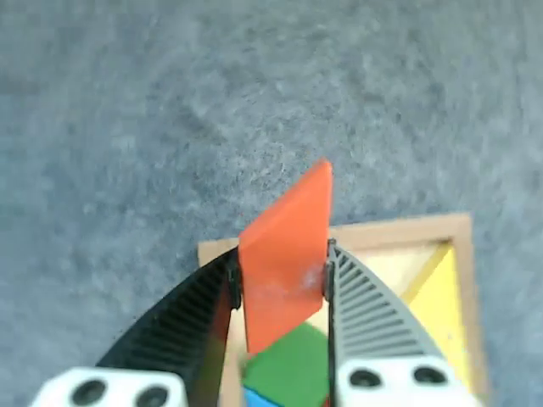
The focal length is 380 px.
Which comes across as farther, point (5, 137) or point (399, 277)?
point (399, 277)

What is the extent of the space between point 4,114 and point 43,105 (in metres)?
0.015

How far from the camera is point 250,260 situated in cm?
12.0

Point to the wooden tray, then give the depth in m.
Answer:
(399, 227), 0.171 m

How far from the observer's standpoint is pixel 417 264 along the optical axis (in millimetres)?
177

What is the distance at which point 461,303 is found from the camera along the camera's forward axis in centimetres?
17.3

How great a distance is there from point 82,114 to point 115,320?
8.7 cm

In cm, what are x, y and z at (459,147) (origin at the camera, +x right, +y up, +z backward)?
(8.8, 2.7, -18.0)

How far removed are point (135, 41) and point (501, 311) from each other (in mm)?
206

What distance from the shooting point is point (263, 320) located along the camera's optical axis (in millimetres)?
134

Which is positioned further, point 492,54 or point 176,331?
point 492,54

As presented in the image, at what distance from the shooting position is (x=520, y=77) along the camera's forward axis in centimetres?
18.3

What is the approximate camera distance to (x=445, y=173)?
0.589ft

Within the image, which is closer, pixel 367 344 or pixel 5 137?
pixel 367 344

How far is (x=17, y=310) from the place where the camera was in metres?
0.157

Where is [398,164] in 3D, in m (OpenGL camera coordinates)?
(0.058, 0.018, -0.177)

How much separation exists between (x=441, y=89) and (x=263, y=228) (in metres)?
0.119

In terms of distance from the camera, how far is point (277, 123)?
168mm
